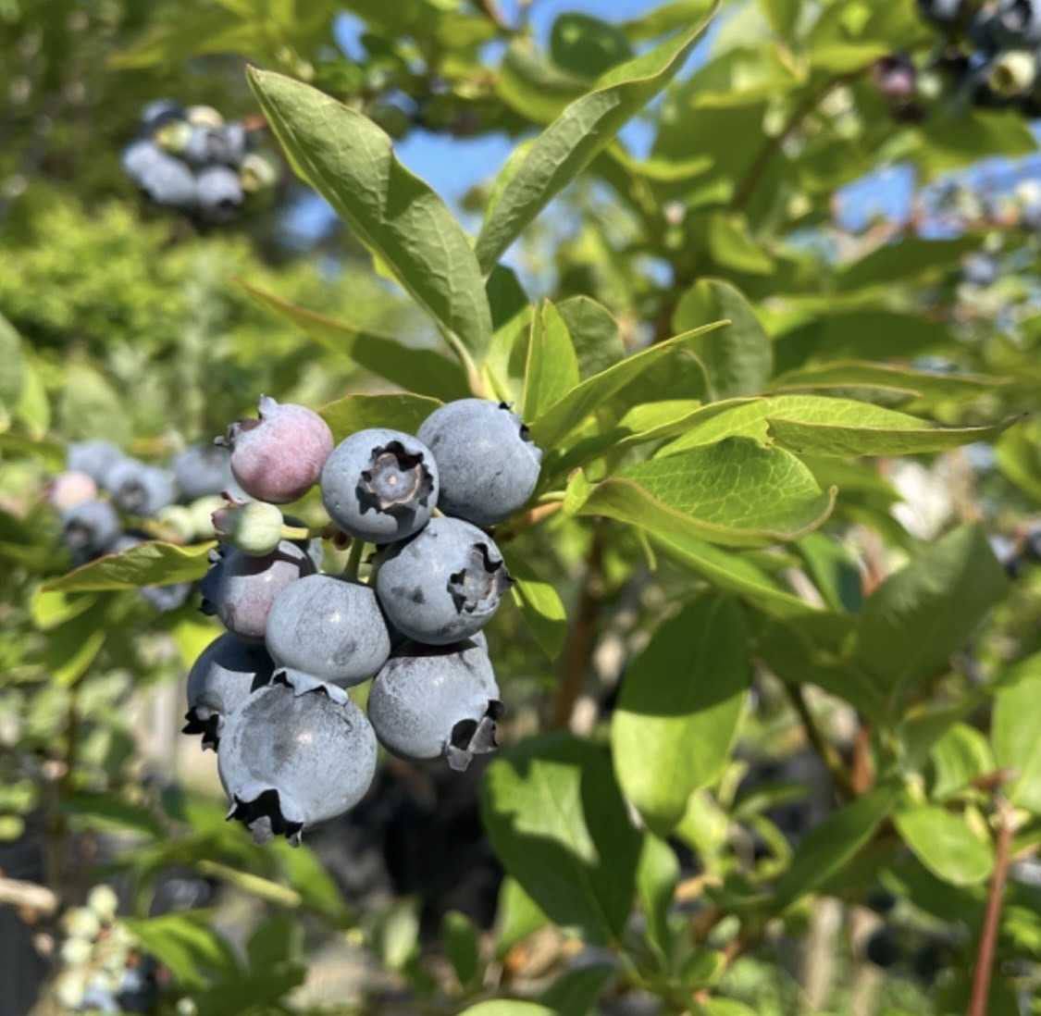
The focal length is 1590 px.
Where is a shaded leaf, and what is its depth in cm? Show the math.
Position in the image: (380, 203)
Opposite edges: (253, 68), (490, 336)
Apparent size = √((490 − 253)² + (336 − 68)²) = 358 px
Physical size ≈ 4.3 cm
Distance = focal length × physical size / apparent size = 1590 × 4.3 / 358 = 19.1 cm
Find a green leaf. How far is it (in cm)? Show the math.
Position in the image: (826, 427)
Opposite edges: (689, 421), (998, 433)
Apparent size = √((998 − 689)² + (433 − 421)²) = 309 px
Physical size ≈ 3.4 cm
Distance = focal length × physical size / apparent size = 1590 × 3.4 / 309 = 17.5 cm
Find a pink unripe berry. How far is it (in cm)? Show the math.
Position in the image: (278, 451)
Opposite edges: (238, 481), (323, 419)
Apparent size = √((323 − 238)² + (481 − 419)²) = 105 px
Physical size ≈ 1.2 cm
Distance = focal length × physical size / apparent size = 1590 × 1.2 / 105 = 18.2 cm
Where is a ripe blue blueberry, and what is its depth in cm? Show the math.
Position in the image: (294, 756)
Opposite edges: (244, 823), (344, 693)
Apparent size = √((344 − 244)² + (823 − 693)²) = 164 px
Physical size ≈ 1.8 cm
Distance = focal length × physical size / apparent size = 1590 × 1.8 / 164 = 17.5 cm
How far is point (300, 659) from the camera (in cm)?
16.8
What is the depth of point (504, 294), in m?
0.220
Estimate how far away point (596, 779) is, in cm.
27.9
